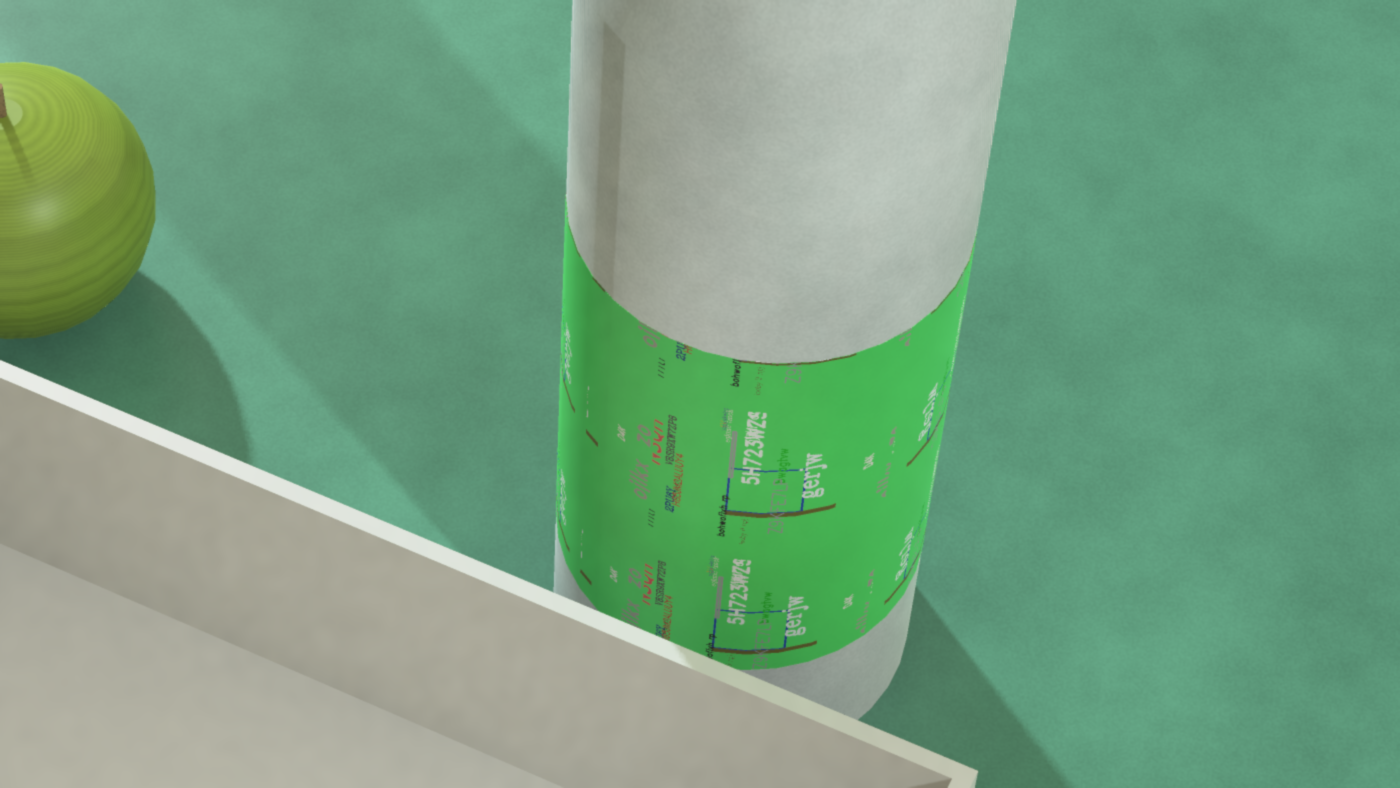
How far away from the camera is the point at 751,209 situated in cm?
70.0

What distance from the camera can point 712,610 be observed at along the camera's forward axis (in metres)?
0.810

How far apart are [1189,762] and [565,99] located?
0.261 metres

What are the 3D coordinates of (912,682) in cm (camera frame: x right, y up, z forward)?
(5.2, -7.1, 87.6)

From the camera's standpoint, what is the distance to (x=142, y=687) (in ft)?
2.823

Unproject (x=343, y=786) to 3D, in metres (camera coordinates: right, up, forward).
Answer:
(-0.084, -0.093, 0.846)

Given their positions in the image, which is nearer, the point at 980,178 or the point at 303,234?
the point at 980,178

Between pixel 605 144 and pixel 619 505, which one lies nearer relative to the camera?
pixel 605 144

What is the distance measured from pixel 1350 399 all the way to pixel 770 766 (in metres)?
0.221

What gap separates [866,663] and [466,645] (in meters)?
0.097

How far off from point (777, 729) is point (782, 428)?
75 mm

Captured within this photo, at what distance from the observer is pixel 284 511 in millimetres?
813

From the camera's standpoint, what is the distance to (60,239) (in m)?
0.884

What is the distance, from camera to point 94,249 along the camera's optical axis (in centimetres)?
89.0

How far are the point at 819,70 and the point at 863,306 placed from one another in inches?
2.79

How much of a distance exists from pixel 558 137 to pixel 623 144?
275 millimetres

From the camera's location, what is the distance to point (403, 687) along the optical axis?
848mm

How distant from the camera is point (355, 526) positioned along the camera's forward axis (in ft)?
2.639

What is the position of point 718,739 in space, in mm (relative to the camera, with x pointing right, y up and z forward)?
(4, -77, 802)

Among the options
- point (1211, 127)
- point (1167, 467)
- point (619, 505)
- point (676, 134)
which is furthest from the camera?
point (1211, 127)

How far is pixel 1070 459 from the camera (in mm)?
920

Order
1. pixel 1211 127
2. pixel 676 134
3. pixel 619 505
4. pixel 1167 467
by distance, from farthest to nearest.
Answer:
pixel 1211 127
pixel 1167 467
pixel 619 505
pixel 676 134

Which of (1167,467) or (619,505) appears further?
(1167,467)
